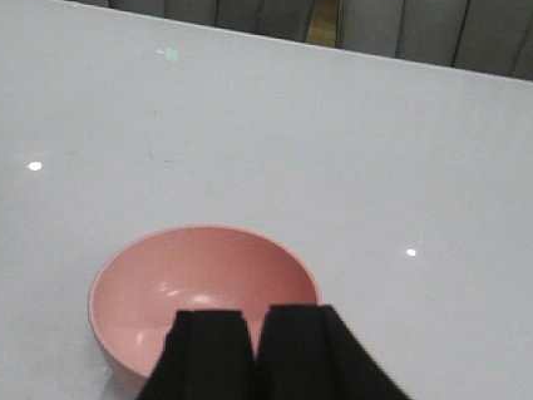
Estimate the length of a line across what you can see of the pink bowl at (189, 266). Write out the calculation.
Actual size ≈ 13.5 cm
Edge pixels: (91, 326), (298, 261)
Size in pixels = √((298 - 91)² + (326 - 261)²) = 217 px
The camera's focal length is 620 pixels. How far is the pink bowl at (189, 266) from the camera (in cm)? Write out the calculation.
Distance = focal length × actual size / size in pixels = 620 × 13.5 / 217 = 38.6 cm
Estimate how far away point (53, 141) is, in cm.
61.6
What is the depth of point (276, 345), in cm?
10.3
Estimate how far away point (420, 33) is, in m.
1.232
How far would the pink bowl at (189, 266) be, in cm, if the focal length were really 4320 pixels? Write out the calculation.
Distance = focal length × actual size / size in pixels = 4320 × 13.5 / 217 = 268.8 cm
